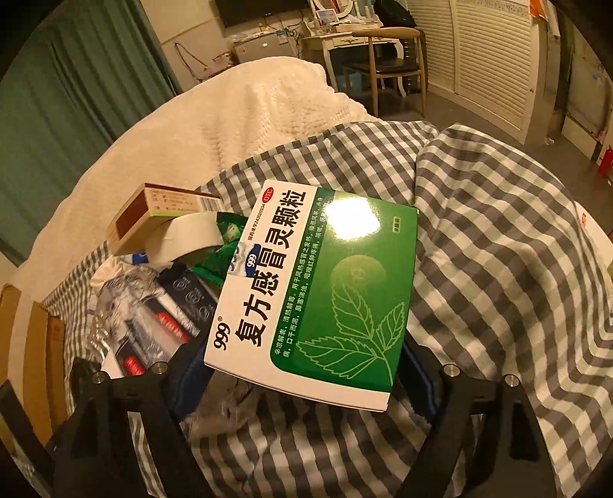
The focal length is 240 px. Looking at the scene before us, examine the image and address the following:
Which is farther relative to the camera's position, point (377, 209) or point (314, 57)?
point (314, 57)

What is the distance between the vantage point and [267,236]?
96mm

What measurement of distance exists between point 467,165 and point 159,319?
24.2 cm

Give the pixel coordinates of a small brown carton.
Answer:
[161,209]

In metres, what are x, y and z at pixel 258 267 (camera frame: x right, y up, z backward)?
(-0.019, -0.004, -0.091)

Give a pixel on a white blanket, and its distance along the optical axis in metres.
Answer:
(215, 126), 0.322 metres

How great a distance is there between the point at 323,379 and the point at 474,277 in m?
0.09

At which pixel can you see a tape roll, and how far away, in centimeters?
(180, 238), 15.8 centimeters

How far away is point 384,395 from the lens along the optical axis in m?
0.07

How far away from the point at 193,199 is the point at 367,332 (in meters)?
0.18

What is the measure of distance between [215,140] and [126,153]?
0.690 feet

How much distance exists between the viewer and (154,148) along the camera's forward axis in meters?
0.32

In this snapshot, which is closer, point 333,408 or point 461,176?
point 333,408

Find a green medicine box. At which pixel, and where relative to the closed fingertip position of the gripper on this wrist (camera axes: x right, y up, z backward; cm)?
[322, 291], offset (0.5, 2.4, 4.3)

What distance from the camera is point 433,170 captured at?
0.17 metres

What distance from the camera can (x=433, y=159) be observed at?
17.0cm

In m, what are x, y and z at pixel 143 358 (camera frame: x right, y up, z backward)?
(-0.096, -0.060, -0.105)

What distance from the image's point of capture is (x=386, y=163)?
0.684 feet

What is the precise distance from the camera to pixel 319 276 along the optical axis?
0.09 m

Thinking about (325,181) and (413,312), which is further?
(325,181)

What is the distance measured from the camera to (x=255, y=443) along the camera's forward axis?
124mm
